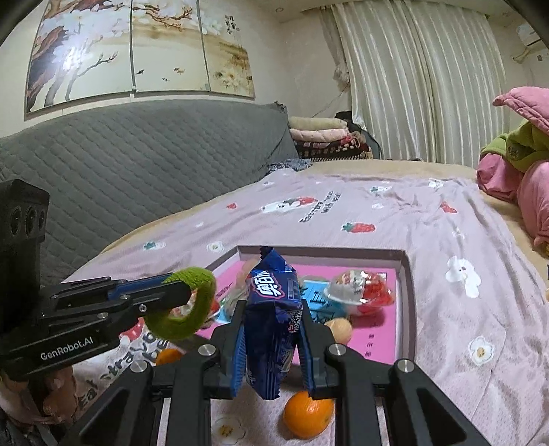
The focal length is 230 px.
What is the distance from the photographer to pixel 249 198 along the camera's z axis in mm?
842

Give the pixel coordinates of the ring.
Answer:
(187, 307)

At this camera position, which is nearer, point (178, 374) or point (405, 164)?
point (178, 374)

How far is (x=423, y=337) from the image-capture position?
17.2 centimetres

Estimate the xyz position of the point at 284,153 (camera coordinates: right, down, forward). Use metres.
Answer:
(0.081, -0.555, 1.755)

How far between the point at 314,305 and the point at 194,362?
0.725ft

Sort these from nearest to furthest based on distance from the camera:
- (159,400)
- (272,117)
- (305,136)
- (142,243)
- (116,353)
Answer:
(159,400) < (116,353) < (142,243) < (272,117) < (305,136)

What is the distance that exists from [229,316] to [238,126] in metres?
1.315

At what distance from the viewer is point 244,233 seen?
1.774 ft

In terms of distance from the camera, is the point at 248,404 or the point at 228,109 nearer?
the point at 248,404

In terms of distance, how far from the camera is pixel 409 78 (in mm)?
1871

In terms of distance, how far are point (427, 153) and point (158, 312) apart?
2.845 metres

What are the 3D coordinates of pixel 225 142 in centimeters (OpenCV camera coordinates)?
(-27.6, -46.6, 122.3)

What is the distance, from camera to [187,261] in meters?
0.436

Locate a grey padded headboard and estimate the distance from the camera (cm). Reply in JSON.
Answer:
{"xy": [128, 159], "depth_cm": 73.5}

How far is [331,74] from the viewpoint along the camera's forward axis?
236.0cm

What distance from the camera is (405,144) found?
2267mm

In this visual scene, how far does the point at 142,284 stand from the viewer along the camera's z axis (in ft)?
0.462

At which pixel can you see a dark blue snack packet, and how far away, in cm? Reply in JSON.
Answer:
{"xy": [272, 315], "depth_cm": 9.2}

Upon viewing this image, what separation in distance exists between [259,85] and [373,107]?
1327 mm
